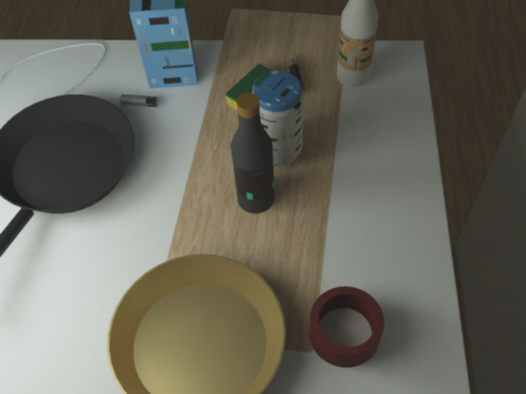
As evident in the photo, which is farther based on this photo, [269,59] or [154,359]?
[269,59]

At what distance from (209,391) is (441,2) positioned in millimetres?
2037

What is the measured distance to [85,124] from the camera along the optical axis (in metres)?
1.129

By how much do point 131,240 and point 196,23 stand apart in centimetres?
162.6

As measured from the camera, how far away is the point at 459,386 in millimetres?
858

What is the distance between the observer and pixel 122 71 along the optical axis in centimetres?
120.1

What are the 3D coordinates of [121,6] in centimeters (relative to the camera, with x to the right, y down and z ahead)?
(-55.4, -74.4, 252.0)

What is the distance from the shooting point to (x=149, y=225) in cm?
101.4

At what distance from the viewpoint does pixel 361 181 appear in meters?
1.045

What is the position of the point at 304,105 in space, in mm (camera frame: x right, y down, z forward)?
(73, -162, 1139)

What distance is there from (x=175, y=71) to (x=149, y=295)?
42.4cm

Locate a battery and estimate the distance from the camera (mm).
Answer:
(139,100), 1138 mm

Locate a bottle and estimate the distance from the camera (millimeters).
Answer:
(252, 158), 899 millimeters

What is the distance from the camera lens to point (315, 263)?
966mm

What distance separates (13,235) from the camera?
3.144ft

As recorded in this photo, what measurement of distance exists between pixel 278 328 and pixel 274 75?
0.378 m

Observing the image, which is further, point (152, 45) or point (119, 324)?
point (152, 45)

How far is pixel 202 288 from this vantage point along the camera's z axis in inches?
37.23

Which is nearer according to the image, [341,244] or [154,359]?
[154,359]
